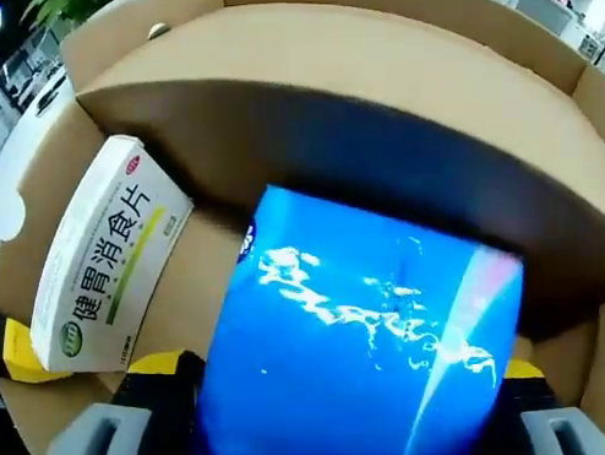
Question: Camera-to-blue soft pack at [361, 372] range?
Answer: 6.2 centimetres.

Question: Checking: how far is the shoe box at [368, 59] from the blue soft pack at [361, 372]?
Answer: 9.0 centimetres.

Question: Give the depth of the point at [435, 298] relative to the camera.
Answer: 6.6 centimetres.

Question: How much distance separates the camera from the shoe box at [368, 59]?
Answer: 6.3 centimetres.

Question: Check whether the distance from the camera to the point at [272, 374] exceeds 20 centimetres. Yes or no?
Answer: No.

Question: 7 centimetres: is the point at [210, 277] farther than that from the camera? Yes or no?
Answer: Yes.

